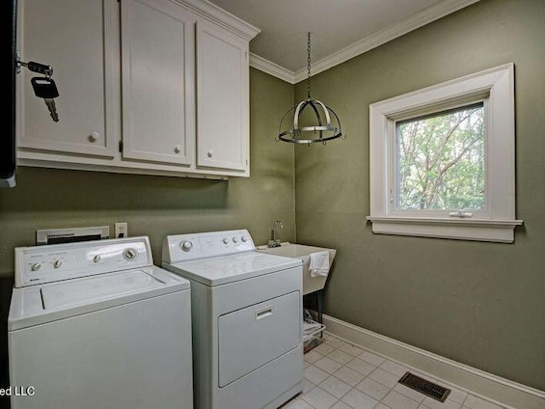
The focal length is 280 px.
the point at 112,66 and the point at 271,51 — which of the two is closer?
the point at 112,66

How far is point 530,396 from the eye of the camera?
67.5 inches

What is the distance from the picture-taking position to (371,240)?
2.43 m

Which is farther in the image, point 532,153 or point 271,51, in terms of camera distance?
point 271,51

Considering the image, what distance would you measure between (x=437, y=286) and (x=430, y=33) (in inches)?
72.7

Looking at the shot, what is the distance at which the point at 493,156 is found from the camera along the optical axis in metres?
1.83

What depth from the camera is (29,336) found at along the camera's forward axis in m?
0.95

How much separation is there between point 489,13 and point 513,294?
1772 mm

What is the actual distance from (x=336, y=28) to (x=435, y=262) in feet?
6.40

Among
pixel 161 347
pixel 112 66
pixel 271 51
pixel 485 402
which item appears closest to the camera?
pixel 161 347

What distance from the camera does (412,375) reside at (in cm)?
208

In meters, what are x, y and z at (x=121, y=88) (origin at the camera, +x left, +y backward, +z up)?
(0.87, -1.53, 0.66)

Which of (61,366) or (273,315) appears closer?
(61,366)

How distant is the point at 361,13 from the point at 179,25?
1297 millimetres

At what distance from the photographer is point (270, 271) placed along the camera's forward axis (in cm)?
170

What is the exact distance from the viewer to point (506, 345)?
5.92 feet

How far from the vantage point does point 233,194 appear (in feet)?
8.18

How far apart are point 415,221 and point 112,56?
7.44 feet

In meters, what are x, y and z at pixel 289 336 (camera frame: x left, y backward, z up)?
(-0.11, -1.81, -0.86)

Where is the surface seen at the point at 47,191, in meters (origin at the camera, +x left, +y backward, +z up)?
(1.33, -1.56, 0.08)

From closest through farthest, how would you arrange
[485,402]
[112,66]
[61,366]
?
[61,366]
[112,66]
[485,402]

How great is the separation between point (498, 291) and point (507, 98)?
47.2 inches

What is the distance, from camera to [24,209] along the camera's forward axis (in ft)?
4.89
